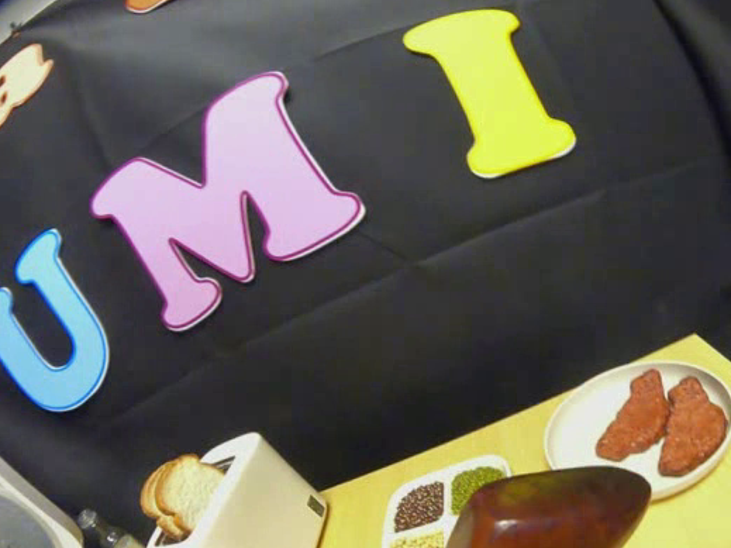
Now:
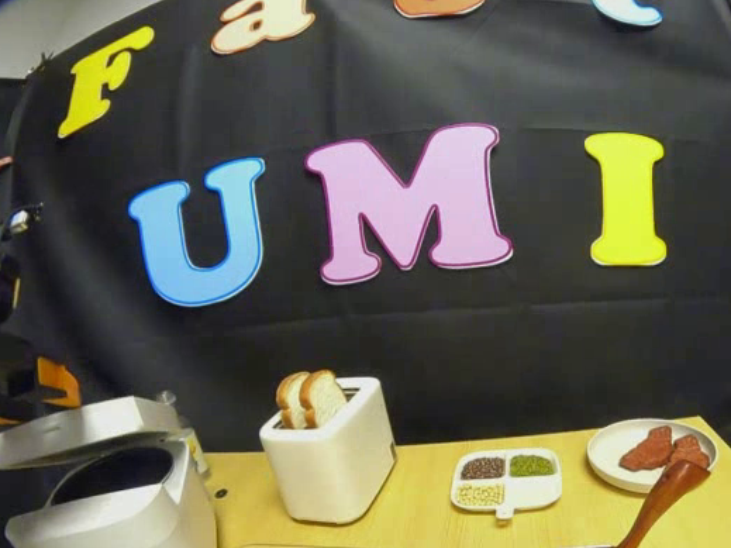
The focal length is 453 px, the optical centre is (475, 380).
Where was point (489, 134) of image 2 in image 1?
[273, 82]
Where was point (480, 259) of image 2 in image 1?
[328, 232]
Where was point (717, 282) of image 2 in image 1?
[660, 147]
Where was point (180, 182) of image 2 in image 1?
[1, 288]
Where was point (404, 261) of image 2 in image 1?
[242, 271]
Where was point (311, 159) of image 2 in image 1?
[97, 205]
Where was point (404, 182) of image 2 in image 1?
[199, 181]
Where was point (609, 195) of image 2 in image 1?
[464, 91]
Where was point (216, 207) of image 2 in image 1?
[39, 299]
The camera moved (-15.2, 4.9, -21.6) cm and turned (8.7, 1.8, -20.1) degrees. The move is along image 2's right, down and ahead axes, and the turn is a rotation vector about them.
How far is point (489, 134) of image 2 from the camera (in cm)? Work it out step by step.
In image 1: (273, 82)
Lens distortion: too large to triangulate
Depth by eye: about 71.9 cm
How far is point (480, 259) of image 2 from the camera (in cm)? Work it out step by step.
In image 1: (328, 232)
Lens distortion: too large to triangulate
Depth by eye: about 80.5 cm
